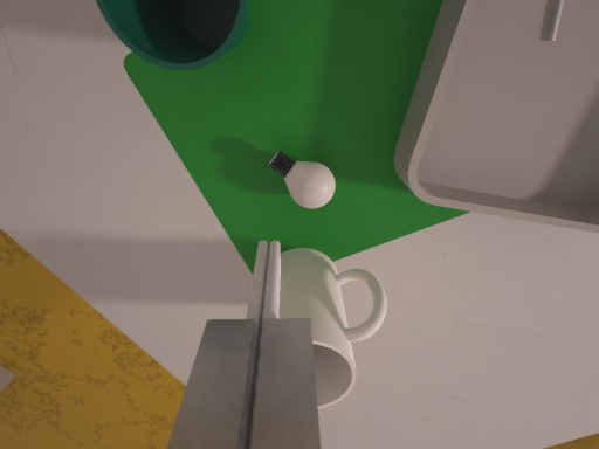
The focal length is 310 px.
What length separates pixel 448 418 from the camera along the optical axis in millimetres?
428

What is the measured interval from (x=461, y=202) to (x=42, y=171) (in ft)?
1.13

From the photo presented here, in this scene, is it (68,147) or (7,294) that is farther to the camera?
(7,294)

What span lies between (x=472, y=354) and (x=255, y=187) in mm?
323

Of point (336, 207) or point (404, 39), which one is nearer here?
point (404, 39)

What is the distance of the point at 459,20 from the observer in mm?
186

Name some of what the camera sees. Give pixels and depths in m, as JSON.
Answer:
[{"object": "cup", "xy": [178, 29], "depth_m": 0.203}, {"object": "mug", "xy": [324, 308], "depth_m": 0.232}, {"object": "bulb", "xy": [304, 180], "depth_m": 0.235}]

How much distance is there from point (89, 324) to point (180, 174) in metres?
1.38

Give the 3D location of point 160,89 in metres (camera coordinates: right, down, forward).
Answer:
(-0.105, -0.103, 0.237)

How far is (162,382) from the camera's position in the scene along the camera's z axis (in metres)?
1.48

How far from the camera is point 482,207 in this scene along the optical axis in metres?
0.24

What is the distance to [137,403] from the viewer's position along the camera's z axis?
1548 mm

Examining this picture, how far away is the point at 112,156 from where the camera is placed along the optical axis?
26.0 cm

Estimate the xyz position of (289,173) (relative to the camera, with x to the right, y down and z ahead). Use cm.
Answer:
(-0.8, -3.9, 23.9)

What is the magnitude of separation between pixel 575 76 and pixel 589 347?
31.9 centimetres

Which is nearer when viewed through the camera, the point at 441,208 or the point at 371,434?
the point at 441,208

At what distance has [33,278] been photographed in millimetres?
1197

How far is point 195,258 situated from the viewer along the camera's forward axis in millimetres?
307
